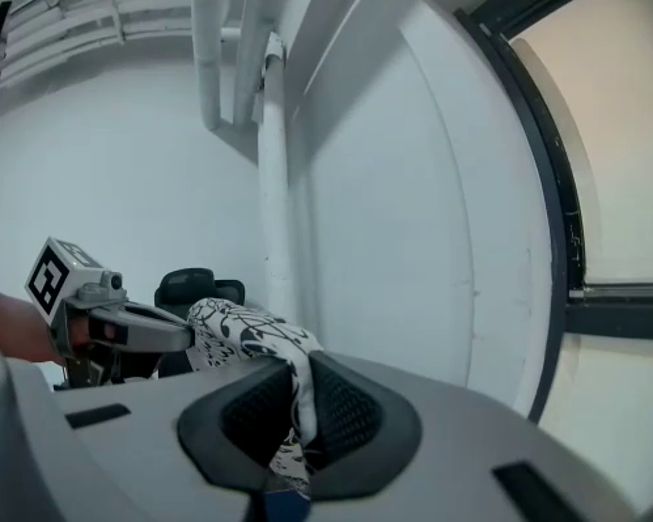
### From this vantage point, how far off is point 183,364, in mm? Answer in a sentence.
The scene depth at point 183,364 is 755 mm.

### farther from camera: point 336,106 than point 193,257? Return a boolean.
false

### How far away does point 267,234 sit from the point where this was shot, in mm? Answer in a sentence.
Seen from the camera, point 267,234 lies at a depth of 692 mm.

### What depth does the camera see point 376,313 at, in mm? Answer in a sentence.
Point 376,313 lies at roughly 557 mm from the camera.

### How far into the scene is point 377,223, counting from the camera, in mm? Answer in a sentence.
Judging by eye, point 377,223 is 525 mm from the camera.

